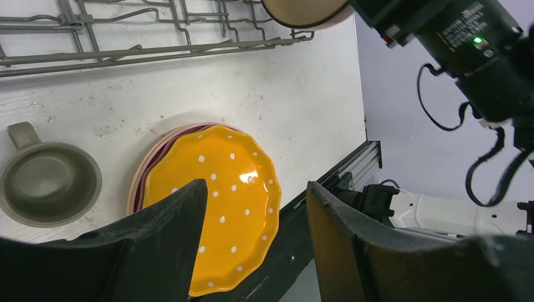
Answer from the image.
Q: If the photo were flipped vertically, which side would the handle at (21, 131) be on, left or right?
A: left
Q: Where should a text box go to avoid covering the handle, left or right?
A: right
